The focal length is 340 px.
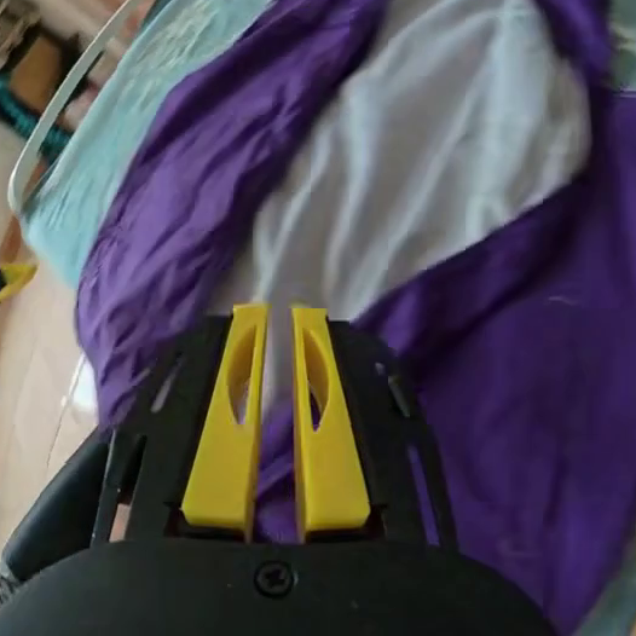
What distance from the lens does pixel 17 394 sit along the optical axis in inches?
71.64

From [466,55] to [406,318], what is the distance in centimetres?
30.1

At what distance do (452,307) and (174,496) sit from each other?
0.240 metres

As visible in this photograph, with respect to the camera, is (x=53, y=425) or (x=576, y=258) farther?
(x=53, y=425)

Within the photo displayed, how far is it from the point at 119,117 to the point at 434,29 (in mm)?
694

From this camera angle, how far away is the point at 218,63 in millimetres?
429

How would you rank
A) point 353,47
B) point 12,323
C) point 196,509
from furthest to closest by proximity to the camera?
point 12,323 → point 353,47 → point 196,509

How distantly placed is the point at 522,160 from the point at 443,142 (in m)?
0.075

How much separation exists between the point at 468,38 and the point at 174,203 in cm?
41.6

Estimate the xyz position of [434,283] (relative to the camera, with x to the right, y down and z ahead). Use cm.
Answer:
(9.1, -2.7, 25.8)

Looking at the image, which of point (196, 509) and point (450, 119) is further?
point (450, 119)

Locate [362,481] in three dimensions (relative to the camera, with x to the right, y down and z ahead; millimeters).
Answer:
(10, 34, 67)

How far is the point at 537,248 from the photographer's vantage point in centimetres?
24.1

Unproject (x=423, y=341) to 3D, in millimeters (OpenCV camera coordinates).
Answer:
(81, 18, 254)

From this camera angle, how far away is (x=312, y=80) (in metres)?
0.366

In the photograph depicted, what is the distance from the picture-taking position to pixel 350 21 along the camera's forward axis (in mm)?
370

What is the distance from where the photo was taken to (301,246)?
0.314 m

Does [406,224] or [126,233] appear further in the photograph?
[126,233]

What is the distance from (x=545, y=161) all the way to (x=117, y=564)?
0.347 meters

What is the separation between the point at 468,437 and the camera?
0.783 feet

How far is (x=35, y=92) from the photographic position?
1.455 metres

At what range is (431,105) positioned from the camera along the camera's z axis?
0.295 m

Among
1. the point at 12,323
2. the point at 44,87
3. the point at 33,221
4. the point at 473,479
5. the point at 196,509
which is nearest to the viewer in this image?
the point at 196,509
